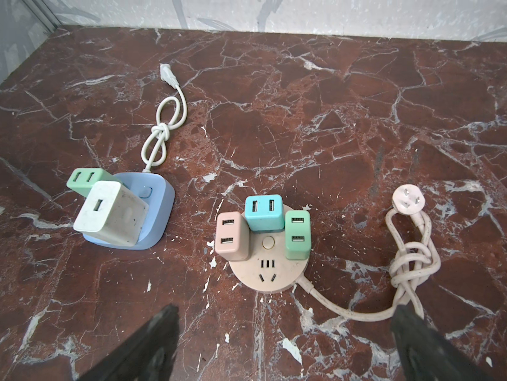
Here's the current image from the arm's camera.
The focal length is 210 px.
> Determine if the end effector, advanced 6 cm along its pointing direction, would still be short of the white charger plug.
yes
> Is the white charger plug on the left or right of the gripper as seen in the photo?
left
